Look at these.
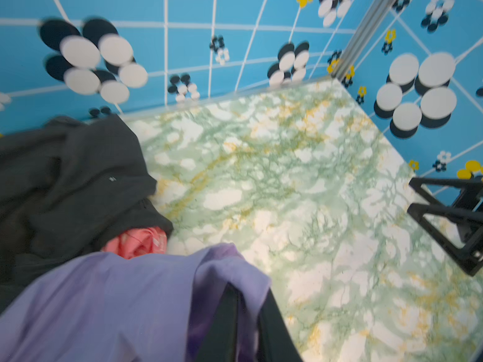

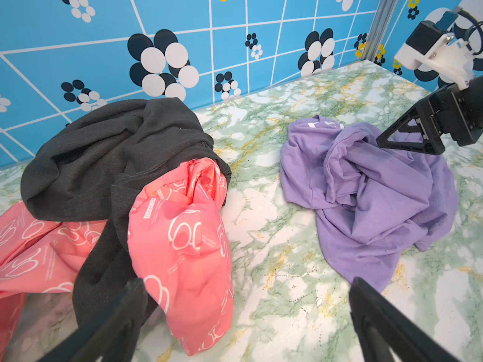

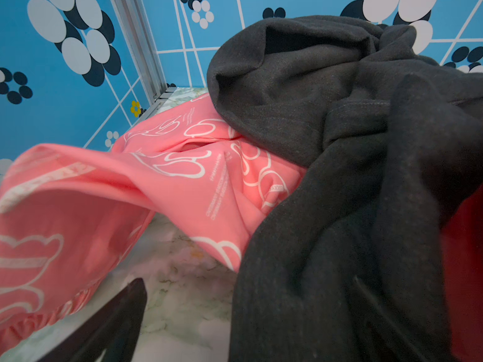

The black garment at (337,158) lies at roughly 0.132 m from the camera.
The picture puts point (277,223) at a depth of 0.108 m.
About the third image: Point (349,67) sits 0.180 m from the camera.
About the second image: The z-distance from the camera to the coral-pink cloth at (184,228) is 0.188 m.
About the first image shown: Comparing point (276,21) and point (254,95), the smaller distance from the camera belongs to point (276,21).
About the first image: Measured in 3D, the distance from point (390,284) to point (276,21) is 0.612 m.
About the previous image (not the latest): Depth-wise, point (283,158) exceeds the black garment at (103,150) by 0.104 m.
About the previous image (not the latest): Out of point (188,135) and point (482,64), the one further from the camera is point (482,64).
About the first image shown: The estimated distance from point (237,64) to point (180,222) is 0.407 m.
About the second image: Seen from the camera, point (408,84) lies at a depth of 0.623 m.
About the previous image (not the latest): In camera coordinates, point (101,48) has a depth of 0.438 m.
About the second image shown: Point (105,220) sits 0.296 m from the camera.
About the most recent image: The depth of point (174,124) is 0.201 m.
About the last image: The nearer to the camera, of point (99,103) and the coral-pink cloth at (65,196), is the coral-pink cloth at (65,196).
